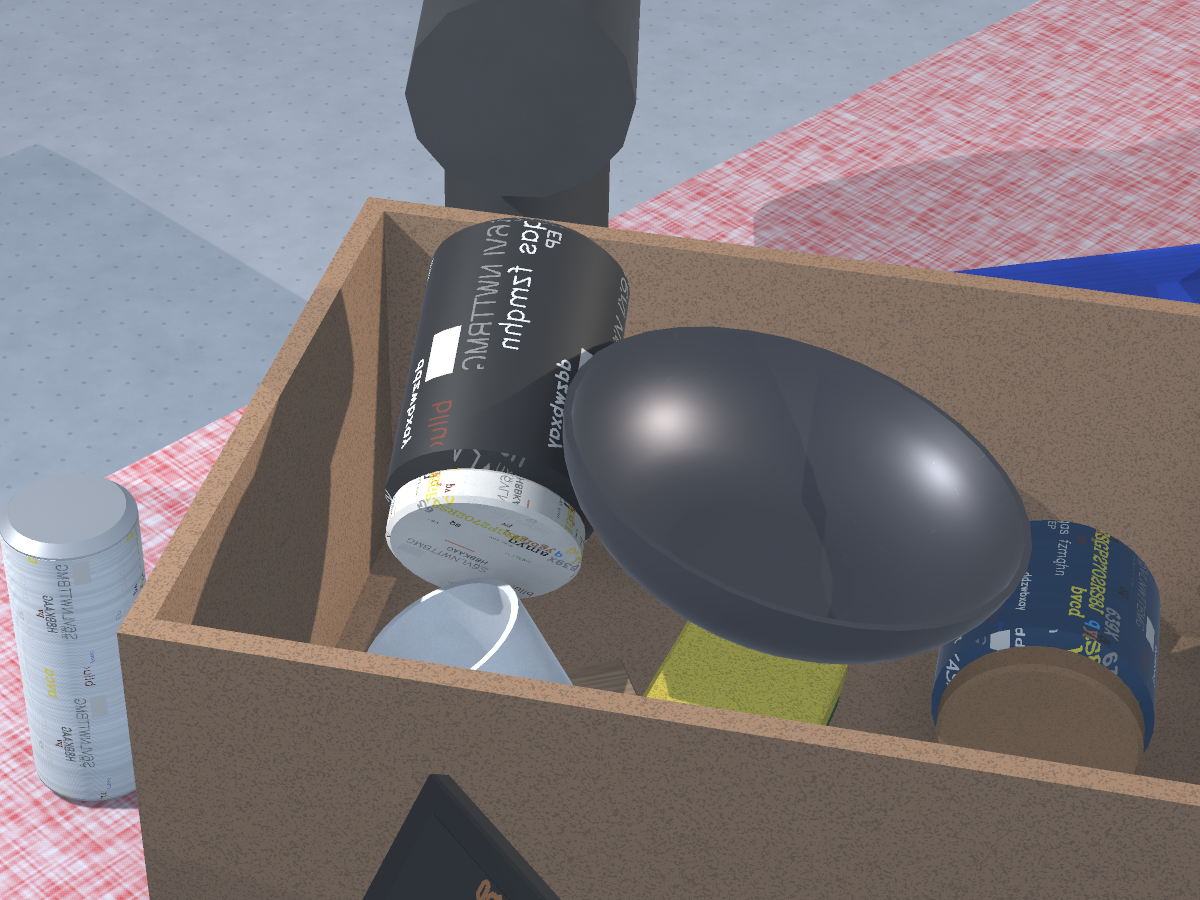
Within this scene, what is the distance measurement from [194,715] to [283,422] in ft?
0.496

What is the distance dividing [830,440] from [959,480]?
0.056 metres

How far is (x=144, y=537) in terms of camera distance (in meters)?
1.168

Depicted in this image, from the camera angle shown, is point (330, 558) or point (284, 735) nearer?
point (284, 735)

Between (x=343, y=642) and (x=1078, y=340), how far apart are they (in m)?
0.344

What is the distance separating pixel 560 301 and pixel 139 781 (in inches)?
9.45

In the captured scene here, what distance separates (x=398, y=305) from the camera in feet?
3.633

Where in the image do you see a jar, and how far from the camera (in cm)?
[499,405], 93.3 cm

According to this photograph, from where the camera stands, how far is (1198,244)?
1.351 meters

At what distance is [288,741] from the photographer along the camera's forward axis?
0.865 m

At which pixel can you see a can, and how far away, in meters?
(74,626), 0.967 meters

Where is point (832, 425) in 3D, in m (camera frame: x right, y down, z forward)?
(0.093, -0.010, 1.001)

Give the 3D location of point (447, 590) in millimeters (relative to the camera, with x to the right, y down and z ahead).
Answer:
(-59, 54, 966)

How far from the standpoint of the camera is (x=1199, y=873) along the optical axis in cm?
81.0

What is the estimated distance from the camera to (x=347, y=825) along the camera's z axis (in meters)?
0.882

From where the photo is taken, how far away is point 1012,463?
1.086m

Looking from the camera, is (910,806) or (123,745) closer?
(910,806)

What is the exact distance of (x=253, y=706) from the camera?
85.8 centimetres
